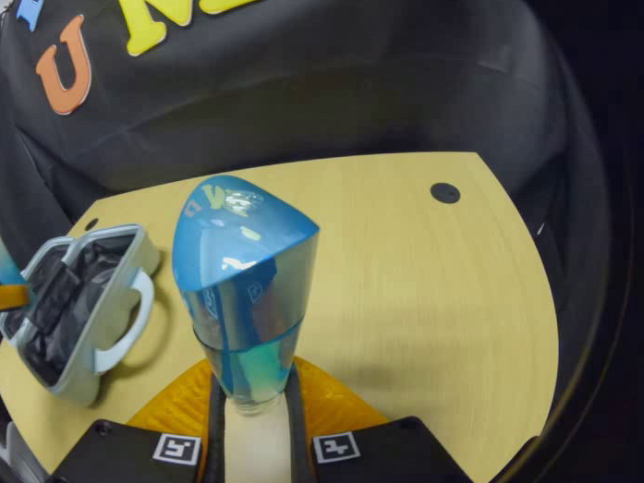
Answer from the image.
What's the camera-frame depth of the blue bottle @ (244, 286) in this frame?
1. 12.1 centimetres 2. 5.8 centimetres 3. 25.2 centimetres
2
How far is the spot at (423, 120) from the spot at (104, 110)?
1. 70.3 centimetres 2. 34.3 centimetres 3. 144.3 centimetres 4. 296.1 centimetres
1
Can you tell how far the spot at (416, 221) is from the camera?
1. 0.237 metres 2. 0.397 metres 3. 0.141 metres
2
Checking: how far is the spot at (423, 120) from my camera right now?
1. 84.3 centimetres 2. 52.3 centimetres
2
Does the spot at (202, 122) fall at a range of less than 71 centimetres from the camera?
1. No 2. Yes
2
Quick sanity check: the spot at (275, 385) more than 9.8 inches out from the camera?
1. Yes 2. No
2
